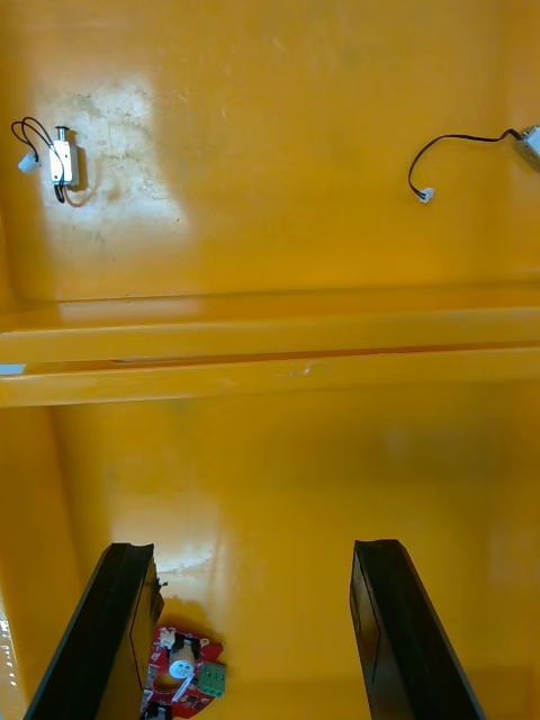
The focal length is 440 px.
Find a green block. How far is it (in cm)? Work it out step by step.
Location: (210, 678)
Edges: (198, 678), (224, 680)
Size in pixels = √((224 - 198)² + (680 - 678)²) = 26 px
Physical size ≈ 1.7 cm
Distance = focal length · physical size / size in pixels = 440 · 1.7 / 26 = 28.8 cm
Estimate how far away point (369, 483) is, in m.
0.270
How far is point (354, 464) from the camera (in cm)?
26.7
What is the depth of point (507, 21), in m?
0.215
